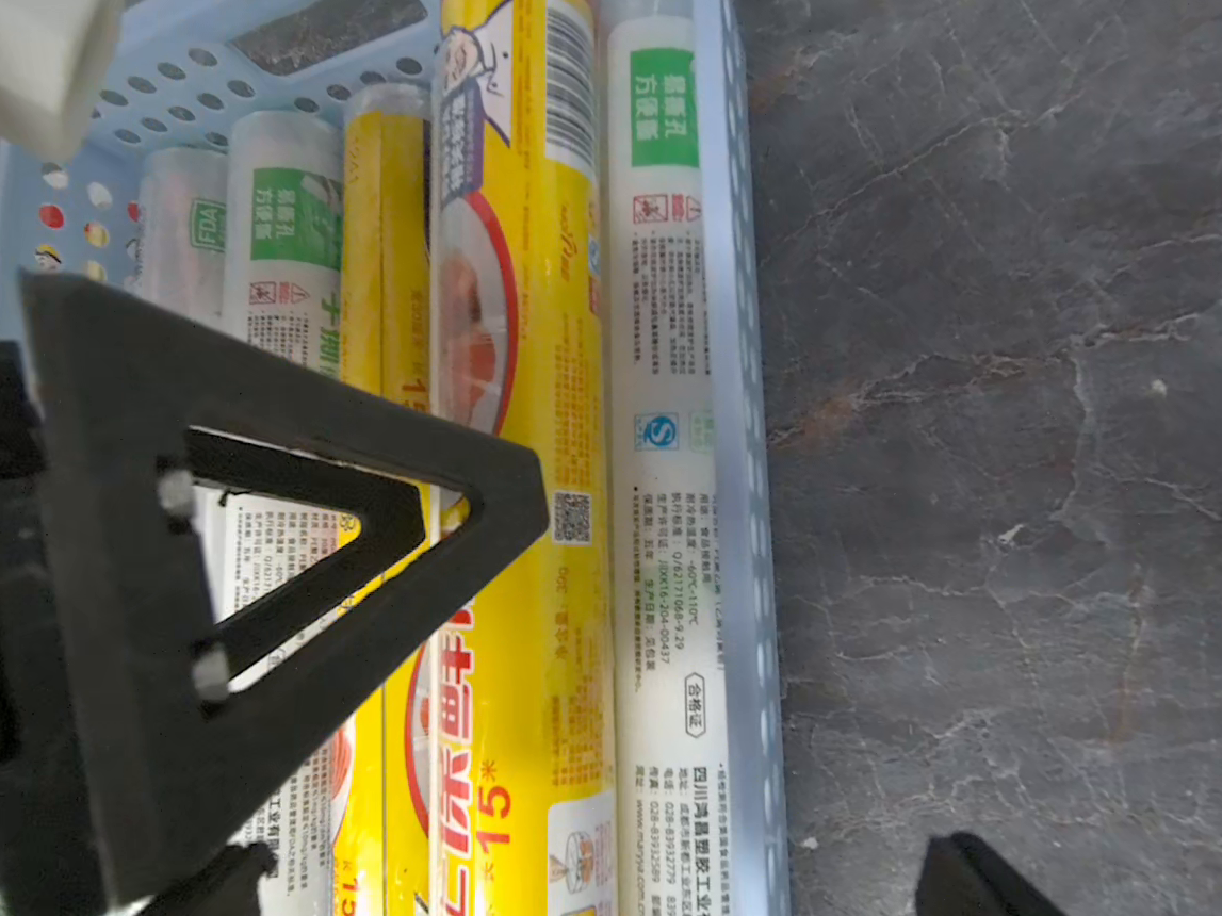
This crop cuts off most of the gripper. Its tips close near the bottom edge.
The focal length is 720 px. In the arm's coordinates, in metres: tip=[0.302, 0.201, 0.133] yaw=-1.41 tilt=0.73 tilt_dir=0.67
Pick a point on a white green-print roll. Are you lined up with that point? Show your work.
White green-print roll: at (667, 447)
Going straight down, the gripper lands at: (726, 782)
Gap right in the picture ≈ -0.011 m
Gap up in the picture ≈ 0.074 m
Picture right, in the arm's axes = (cos(yaw), sin(yaw)) = (cos(-1.41), sin(-1.41)) = (0.160, -0.987)
Picture up, in the arm's axes = (-sin(yaw), cos(yaw)) = (0.987, 0.160)
Move = gap right * picture right + gap up * picture up = -0.011 * (0.160, -0.987) + 0.074 * (0.987, 0.160) = (0.071, 0.023) m
New position = tip + move = (0.302, 0.201) + (0.071, 0.023) = (0.373, 0.224) m
Length of the move = sqrt(0.071^2 + 0.023^2) = 0.075 m
Lined up (within 0.02 m)? 0.075 >= 0.02, so no
